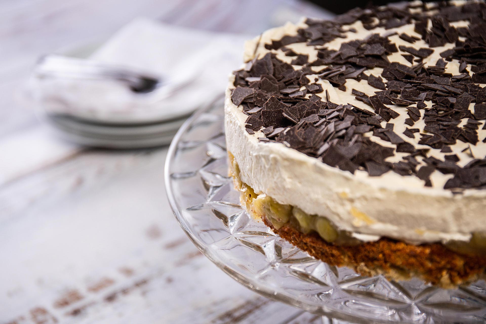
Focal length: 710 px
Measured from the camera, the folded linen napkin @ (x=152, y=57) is 27.3 inches away.
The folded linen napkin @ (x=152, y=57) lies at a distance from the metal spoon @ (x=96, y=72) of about 3.0 inches.
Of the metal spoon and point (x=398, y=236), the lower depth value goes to point (x=398, y=236).
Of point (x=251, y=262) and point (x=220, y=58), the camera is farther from point (x=220, y=58).
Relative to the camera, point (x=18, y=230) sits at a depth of 22.4 inches.
